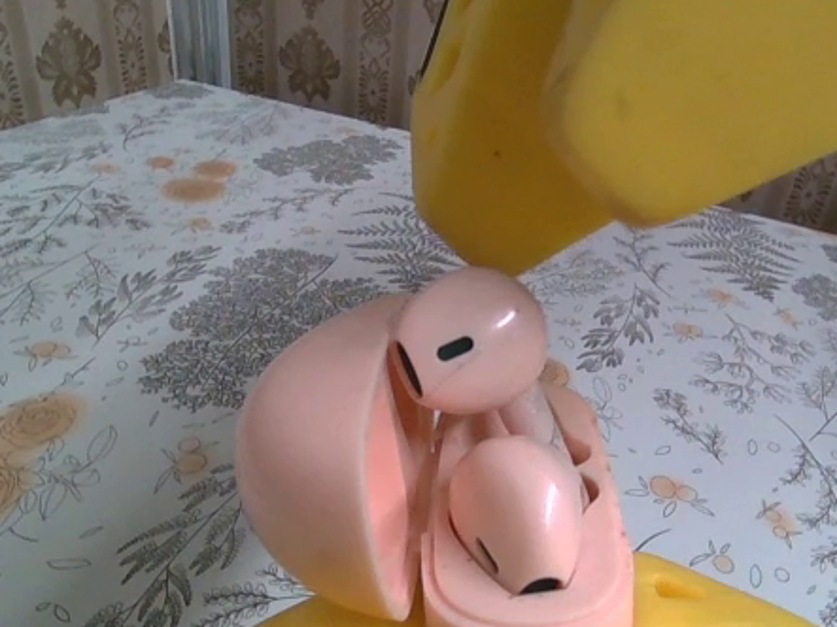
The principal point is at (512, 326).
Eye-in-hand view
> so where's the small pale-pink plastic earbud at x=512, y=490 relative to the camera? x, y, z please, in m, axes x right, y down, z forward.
(0.000, 0.015, 0.065)
